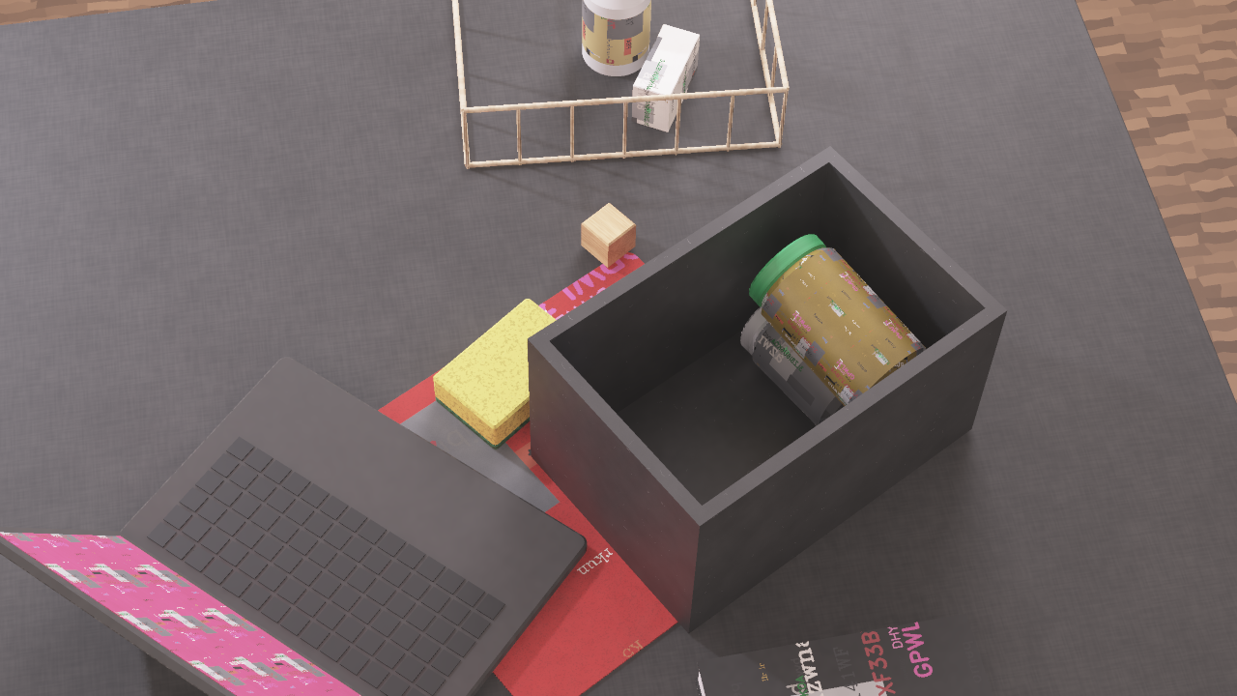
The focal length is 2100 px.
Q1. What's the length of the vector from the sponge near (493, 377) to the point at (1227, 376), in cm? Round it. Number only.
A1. 134

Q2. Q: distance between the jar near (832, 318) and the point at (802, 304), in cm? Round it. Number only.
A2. 3

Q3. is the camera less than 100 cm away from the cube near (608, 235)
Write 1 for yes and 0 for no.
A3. 0

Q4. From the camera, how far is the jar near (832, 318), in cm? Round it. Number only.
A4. 160

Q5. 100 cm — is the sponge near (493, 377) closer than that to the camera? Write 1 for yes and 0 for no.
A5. 0

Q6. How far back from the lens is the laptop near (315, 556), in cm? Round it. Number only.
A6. 163

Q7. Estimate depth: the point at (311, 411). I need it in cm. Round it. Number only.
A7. 170

